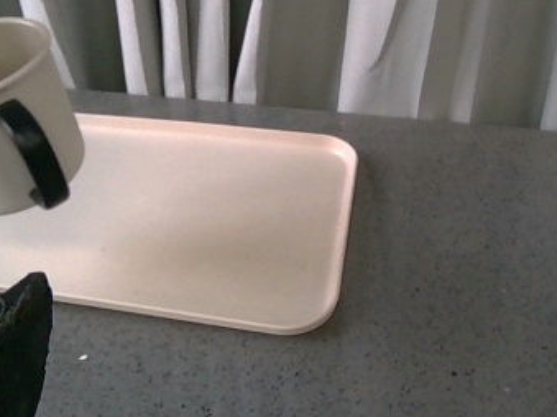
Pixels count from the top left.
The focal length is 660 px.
How far must the end effector move forward until its tips are level with the mug?
A) 22.1 cm B) 10.8 cm
A
The tray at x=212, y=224: left or right of the hand?
A) right B) left
B
I need the approach-axis distance from the fingertips to the tray.
A) 50.0 cm B) 32.7 cm
B
How far do I shift left or right to line up with the mug?
A) right 14.9 cm B) left 14.9 cm
B
